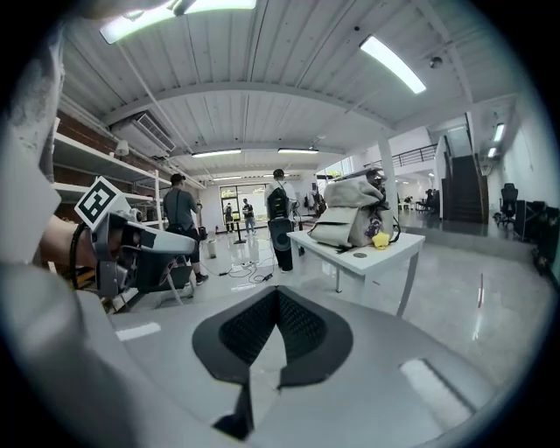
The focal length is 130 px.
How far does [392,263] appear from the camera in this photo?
1.405ft

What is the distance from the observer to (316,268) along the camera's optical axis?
197.6 cm

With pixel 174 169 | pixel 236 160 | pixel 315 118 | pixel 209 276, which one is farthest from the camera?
pixel 236 160

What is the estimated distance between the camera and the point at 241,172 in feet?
15.820

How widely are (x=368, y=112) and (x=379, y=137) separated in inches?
45.67

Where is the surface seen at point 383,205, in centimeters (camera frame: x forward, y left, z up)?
(53.7, -50.1, 8.1)

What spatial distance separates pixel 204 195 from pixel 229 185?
1.183 metres

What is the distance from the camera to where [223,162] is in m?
4.229

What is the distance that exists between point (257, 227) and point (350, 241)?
4.661m

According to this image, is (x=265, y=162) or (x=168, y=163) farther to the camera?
(x=265, y=162)

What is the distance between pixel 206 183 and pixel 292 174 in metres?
3.501

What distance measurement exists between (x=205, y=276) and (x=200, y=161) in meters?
3.763

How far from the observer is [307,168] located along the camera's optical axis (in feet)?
15.720

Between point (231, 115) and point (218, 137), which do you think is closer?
point (231, 115)

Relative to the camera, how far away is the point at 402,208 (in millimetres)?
2993

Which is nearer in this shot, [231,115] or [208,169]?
[231,115]

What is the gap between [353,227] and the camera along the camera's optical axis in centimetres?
57.6

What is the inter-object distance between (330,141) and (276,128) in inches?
70.45

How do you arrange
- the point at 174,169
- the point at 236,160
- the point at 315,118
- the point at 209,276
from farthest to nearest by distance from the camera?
the point at 236,160 > the point at 174,169 > the point at 315,118 > the point at 209,276

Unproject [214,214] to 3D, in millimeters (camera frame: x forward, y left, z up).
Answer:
(5042, 2650, 288)

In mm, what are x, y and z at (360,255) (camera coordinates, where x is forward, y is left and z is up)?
(501, -346, -142)

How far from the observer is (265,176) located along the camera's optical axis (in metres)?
5.008

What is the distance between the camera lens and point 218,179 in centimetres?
485.9
